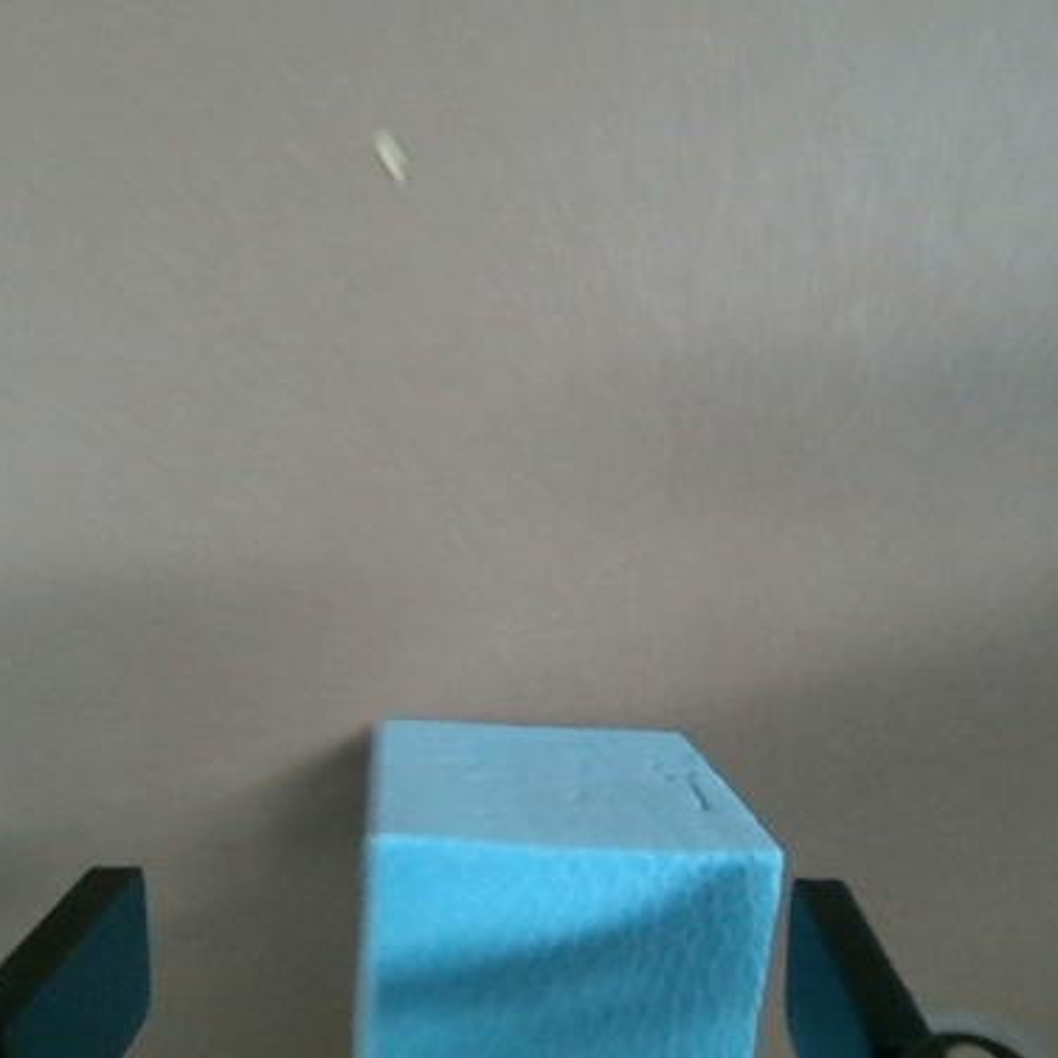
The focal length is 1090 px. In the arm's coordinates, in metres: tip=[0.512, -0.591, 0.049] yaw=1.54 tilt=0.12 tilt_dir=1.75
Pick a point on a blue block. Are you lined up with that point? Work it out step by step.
Blue block: pixel (569, 882)
Where the gripper would land: (469, 942)
Offset right in the image ≈ 0.014 m
Offset up in the image ≈ 0.012 m
Image right, in the arm's axes = (cos(yaw), sin(yaw)) = (cos(1.54), sin(1.54)) = (0.031, 1.000)
Image up, in the arm's axes = (-sin(yaw), cos(yaw)) = (-1.000, 0.031)
Move = offset right · image right + offset up · image up = 0.014 · (0.031, 1.000) + 0.012 · (-1.000, 0.031) = (-0.012, 0.014) m
Target = tip + move = (0.512, -0.591) + (-0.012, 0.014) = (0.500, -0.577) m
Length of the move = √((-0.012)² + 0.014²) = 0.018 m
Lined up (within 0.02 m)? 0.018 < 0.02, so yes
